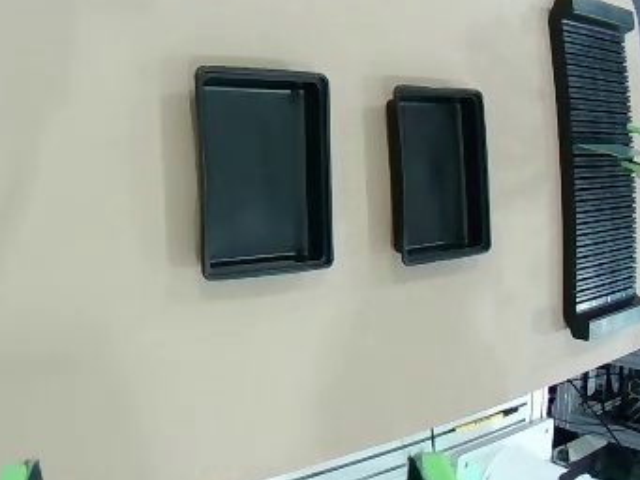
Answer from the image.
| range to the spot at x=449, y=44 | 77.3 cm |
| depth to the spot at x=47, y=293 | 52.8 cm |
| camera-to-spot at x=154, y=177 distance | 57.8 cm |
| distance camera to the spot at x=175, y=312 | 59.5 cm |
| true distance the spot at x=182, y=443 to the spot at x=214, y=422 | 3.7 cm |
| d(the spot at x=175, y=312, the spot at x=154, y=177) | 12.3 cm |
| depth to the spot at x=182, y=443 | 60.5 cm |
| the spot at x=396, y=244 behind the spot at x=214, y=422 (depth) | 10.5 cm |
